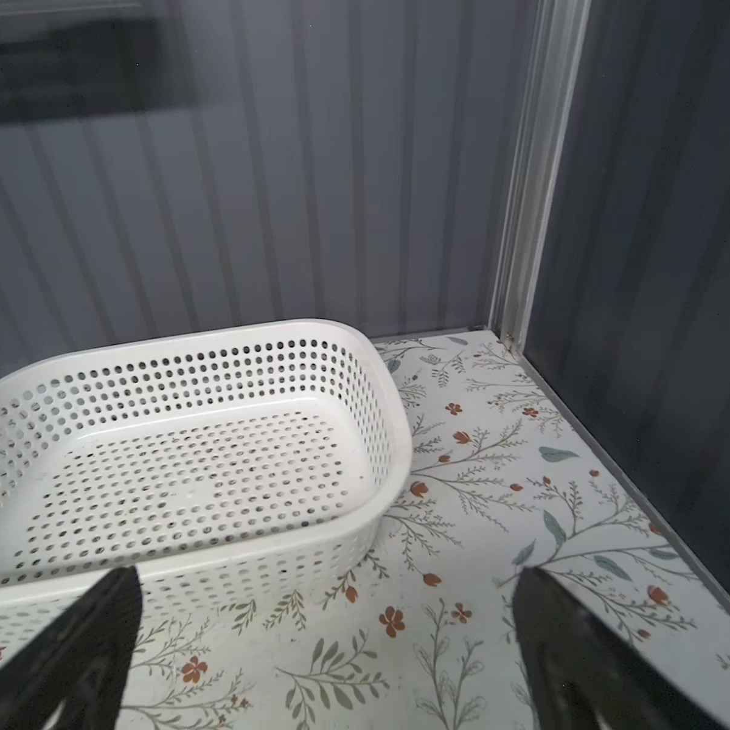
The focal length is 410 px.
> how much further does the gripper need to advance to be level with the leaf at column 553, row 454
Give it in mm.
Around 232 mm.
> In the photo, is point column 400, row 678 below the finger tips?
Yes.
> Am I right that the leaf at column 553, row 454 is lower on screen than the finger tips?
No.
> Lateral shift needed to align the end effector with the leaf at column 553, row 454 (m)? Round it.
0.20 m to the right.
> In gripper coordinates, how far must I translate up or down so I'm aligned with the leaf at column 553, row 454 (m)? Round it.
0.15 m down.
